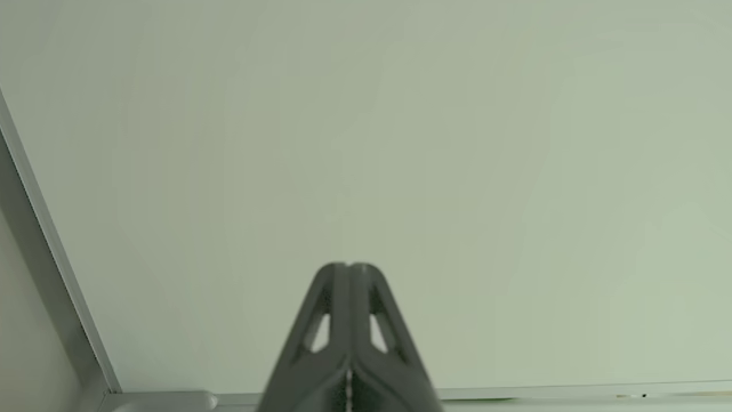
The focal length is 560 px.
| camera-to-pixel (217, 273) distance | 77.0 cm. |
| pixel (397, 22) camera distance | 63.8 cm. |
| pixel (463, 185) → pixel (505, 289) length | 16.6 cm. |
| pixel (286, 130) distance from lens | 69.4 cm. |
